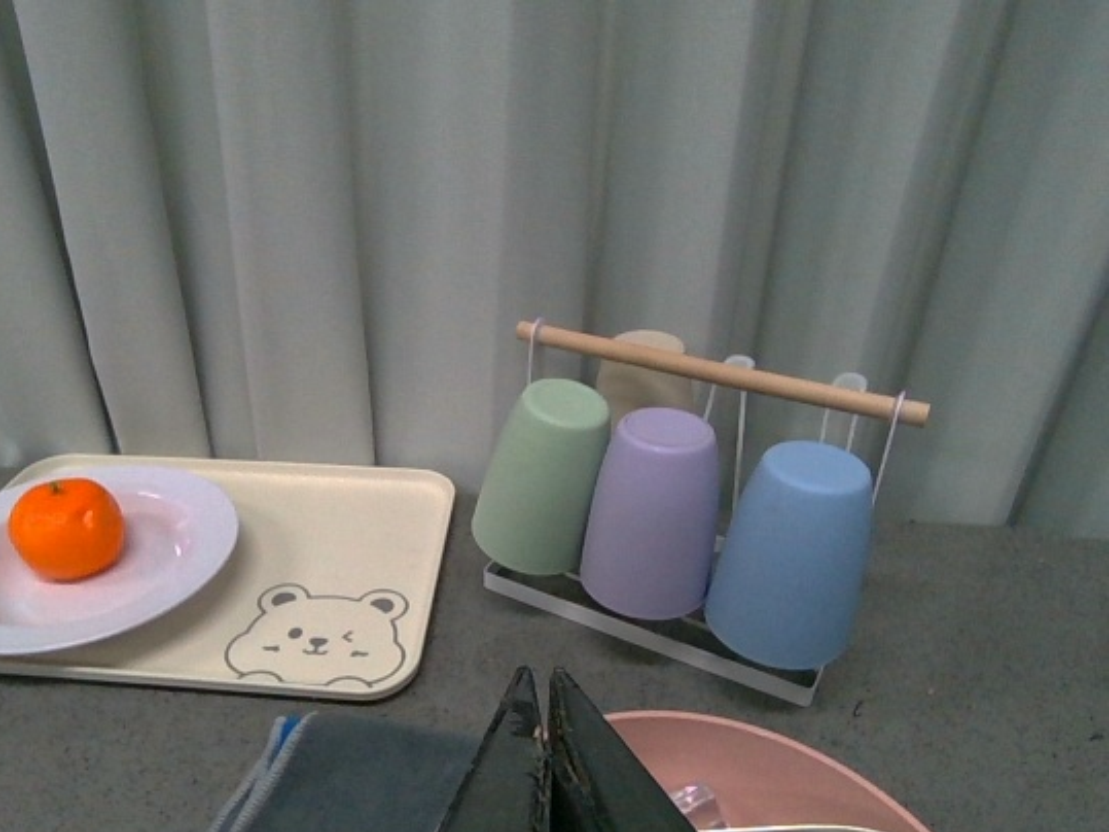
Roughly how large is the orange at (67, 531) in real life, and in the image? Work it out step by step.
Physical size ~ 7.3 cm
Edges: (51, 480), (83, 578)
Size in the image = sqrt((83 - 51)**2 + (578 - 480)**2) = 103 px
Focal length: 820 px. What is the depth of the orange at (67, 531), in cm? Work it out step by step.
Depth = focal length * physical size / size in the image = 820 * 7.3 / 103 = 58.1 cm
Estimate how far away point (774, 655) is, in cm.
43.5
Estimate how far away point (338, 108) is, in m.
0.56
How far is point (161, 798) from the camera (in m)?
0.43
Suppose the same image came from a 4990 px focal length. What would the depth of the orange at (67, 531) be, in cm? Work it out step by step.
Depth = focal length * physical size / size in the image = 4990 * 7.3 / 103 = 353.7 cm
